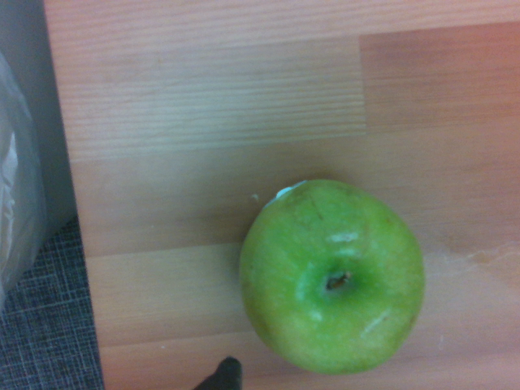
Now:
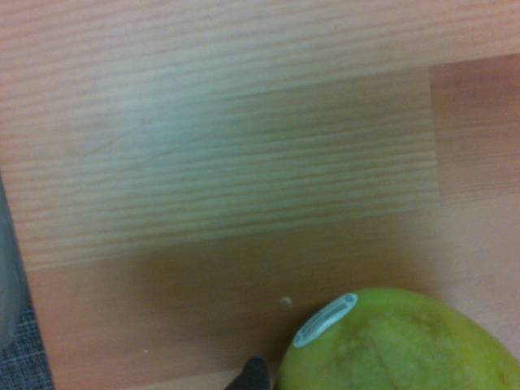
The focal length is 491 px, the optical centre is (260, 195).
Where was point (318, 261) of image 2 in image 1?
[277, 169]
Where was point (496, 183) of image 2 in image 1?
[405, 120]
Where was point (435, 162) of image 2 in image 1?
[363, 103]
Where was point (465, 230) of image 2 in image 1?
[382, 152]
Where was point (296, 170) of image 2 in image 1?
[265, 102]
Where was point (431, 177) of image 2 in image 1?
[359, 113]
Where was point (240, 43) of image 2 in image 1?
[229, 11]
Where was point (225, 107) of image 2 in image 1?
[217, 55]
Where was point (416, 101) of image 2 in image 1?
[350, 58]
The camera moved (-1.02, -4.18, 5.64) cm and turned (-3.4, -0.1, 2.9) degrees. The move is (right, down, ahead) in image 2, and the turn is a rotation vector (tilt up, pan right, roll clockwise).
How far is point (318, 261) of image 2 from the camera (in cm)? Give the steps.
In image 1: (277, 169)
Lens distortion: small
Corrected for the turn = (277, 169) rotated by (3.4, 0.1, -2.9) degrees = (276, 139)
Parallax in y = 139 - 261 = -122 px
Pixels from centre = 139 - 195 = -56 px
Depth = (focal length · move down - pixels from centre · move ahead) / parallax = (491 · (-4.18) - (-56) · 5.64) / (-122) = (-2052.38 - (-315.84)) / (-122) = -1736.54 / (-122) = 14.2 cm
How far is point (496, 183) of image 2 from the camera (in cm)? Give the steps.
In image 1: (405, 120)
Lens distortion: small
Corrected for the turn = (405, 120) rotated by (3.4, 0.1, -2.9) degrees = (403, 82)
Parallax in y = 82 - 183 = -101 px
Pixels from centre = 82 - 195 = -113 px
Depth = (focal length · move down - pixels from centre · move ahead) / parallax = (491 · (-4.18) - (-113) · 5.64) / (-101) = (-2052.38 - (-637.32)) / (-101) = -1415.06 / (-101) = 14.0 cm
